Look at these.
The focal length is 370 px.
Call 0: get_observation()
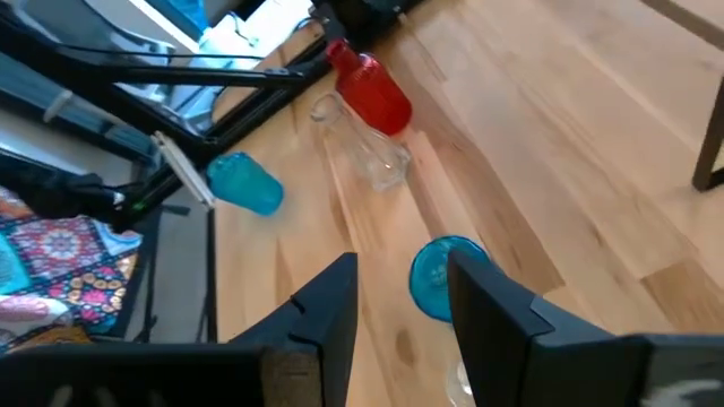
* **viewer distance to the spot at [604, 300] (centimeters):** 28.0
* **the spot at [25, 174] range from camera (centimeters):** 66.0
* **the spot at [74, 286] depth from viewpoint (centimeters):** 186.8
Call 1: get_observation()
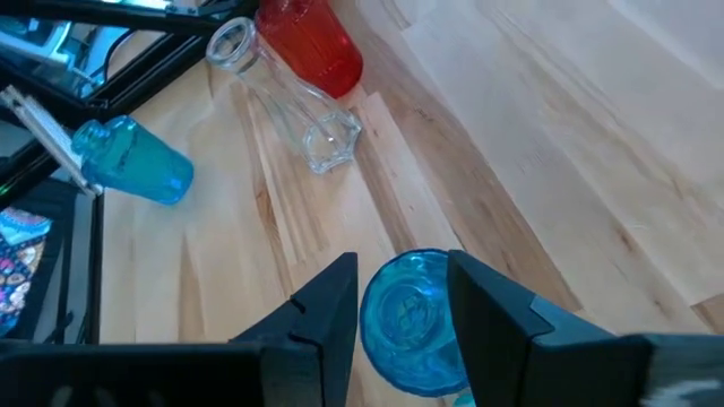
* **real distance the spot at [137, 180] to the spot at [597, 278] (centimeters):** 38.7
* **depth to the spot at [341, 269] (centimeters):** 9.0
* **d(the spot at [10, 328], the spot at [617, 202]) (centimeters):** 233.9
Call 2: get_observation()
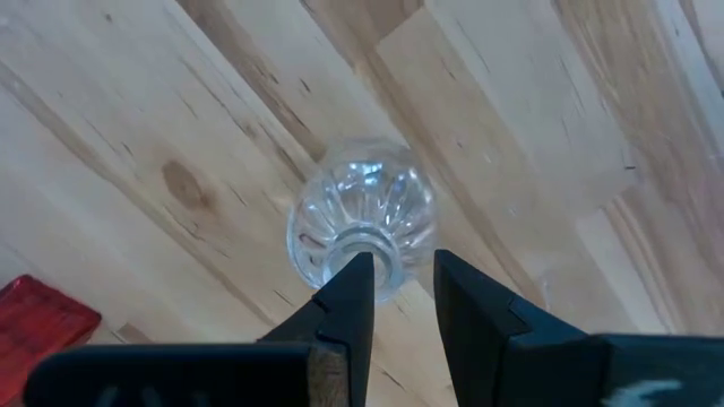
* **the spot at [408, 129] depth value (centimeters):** 18.6
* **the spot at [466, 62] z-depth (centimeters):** 17.4
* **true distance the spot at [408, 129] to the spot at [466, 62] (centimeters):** 4.1
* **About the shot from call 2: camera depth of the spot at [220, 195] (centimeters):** 20.1
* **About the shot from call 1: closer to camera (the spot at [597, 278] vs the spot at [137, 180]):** spot at [597, 278]
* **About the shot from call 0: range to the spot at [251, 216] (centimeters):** 55.2
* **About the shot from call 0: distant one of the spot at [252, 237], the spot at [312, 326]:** spot at [252, 237]
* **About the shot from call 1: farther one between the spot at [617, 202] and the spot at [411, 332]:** spot at [617, 202]
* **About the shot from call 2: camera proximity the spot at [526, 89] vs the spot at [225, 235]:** spot at [526, 89]
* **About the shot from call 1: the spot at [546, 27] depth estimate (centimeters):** 28.4
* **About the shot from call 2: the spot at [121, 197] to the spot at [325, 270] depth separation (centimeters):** 5.9
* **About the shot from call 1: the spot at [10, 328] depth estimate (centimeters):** 164.9
